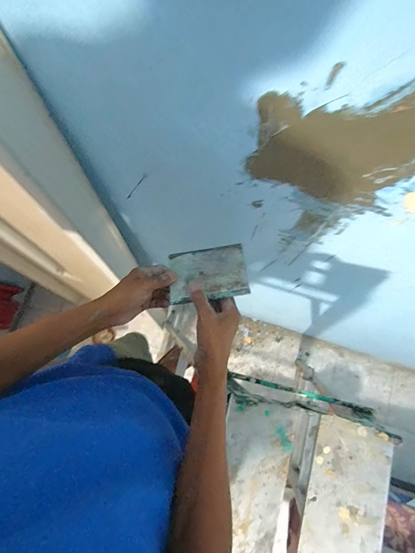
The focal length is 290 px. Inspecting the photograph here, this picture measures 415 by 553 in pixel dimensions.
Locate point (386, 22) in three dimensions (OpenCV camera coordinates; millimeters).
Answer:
(141, -200, 232)

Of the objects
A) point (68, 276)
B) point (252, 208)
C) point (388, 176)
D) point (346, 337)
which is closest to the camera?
point (388, 176)

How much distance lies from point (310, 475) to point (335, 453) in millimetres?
48

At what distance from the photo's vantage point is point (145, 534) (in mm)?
330

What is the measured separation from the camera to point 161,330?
2.142 metres

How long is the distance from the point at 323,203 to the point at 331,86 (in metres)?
0.217

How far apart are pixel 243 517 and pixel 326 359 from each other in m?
1.905

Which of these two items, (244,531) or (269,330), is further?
(269,330)

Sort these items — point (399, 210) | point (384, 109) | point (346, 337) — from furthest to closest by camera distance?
point (346, 337), point (399, 210), point (384, 109)

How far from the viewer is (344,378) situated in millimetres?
2038

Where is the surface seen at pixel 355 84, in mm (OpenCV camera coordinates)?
(143, -185, 284)

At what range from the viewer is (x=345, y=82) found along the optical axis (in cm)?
28.6

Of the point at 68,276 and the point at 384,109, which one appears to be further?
the point at 68,276

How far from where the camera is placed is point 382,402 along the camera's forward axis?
2.106 metres

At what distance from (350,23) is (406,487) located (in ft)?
7.380

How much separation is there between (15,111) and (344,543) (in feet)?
2.493

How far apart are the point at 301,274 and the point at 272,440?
540 mm

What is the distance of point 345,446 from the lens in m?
0.425

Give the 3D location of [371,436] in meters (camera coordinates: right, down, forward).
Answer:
(0.239, 0.233, 0.429)

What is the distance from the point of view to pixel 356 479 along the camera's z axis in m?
0.415

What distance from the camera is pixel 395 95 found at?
27.9 cm

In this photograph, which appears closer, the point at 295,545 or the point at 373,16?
the point at 373,16

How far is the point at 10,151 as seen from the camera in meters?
0.482
